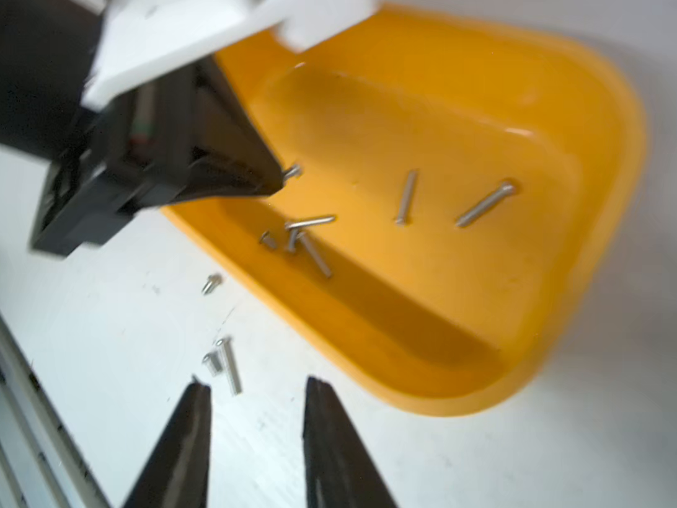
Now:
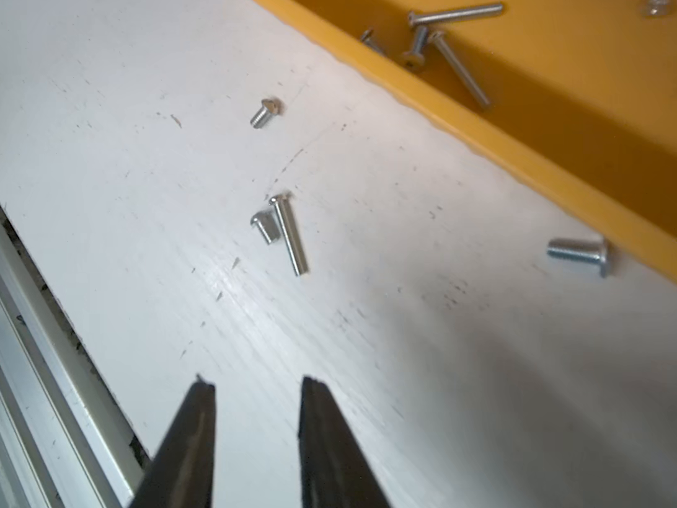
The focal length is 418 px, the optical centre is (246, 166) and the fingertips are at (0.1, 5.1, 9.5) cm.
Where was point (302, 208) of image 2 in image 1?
[238, 347]
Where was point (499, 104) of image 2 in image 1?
[335, 275]
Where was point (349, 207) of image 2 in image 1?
[263, 345]
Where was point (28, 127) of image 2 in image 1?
[51, 298]
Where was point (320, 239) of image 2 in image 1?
[247, 368]
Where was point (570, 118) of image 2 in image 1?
[368, 283]
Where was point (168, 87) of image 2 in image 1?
[150, 265]
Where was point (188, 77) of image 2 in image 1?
[163, 260]
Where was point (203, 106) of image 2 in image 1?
[173, 279]
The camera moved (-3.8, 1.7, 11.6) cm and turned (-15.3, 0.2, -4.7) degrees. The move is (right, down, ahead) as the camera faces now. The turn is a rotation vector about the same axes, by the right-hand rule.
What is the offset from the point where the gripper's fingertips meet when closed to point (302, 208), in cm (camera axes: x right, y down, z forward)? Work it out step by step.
Match in image 1: (238, 347)
Lens distortion: small
Corrected for the turn = (238, 347) rotated by (15.3, -0.2, 4.7) degrees = (228, 225)
Parallax in x = 228 − 302 = -74 px
Pixels from centre = 228 − 246 = -18 px
Depth = (focal length × move right − pixels from centre × move ahead) ÷ parallax = (418 × (-3.8) − (-18) × 11.6) ÷ (-74) = (-1588.4 − (-208.8)) ÷ (-74) = -1379.6 ÷ (-74) = 18.6 cm
Right of the camera ≈ 2.5 cm
Down from the camera ≈ 1.7 cm
Offset = (right, down, depth) − fingertips = (2.5, 1.7, 18.6) − (0.1, 5.1, 9.5) = (2.4, -3.4, 9.1) cm
If I closed now, would that point be between the fingertips? no
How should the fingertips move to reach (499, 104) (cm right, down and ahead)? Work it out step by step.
Match in image 1: (335, 275)
Lens distortion: small
Corrected for the turn = (335, 275) rotated by (15.3, -0.2, 4.7) degrees = (326, 168)
Parallax in x = 326 − 499 = -173 px
Pixels from centre = 326 − 246 = 80 px
Depth = (focal length × move right − pixels from centre × move ahead) ÷ parallax = (418 × (-3.8) − 80 × 11.6) ÷ (-173) = (-1588.4 − 928) ÷ (-173) = -2516.4 ÷ (-173) = 14.5 cm
Right of the camera ≈ 8.7 cm
Down from the camera ≈ -2.0 cm
Offset = (right, down, depth) − fingertips = (8.7, -2.0, 14.5) − (0.1, 5.1, 9.5) = (8.6, -7.1, 5.0) cm
If I closed now, would that point be between the fingertips? no
